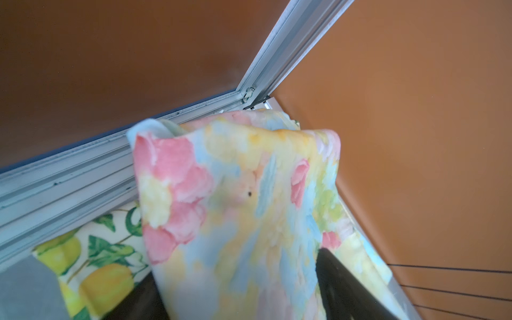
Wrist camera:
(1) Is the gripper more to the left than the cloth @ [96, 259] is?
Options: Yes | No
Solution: No
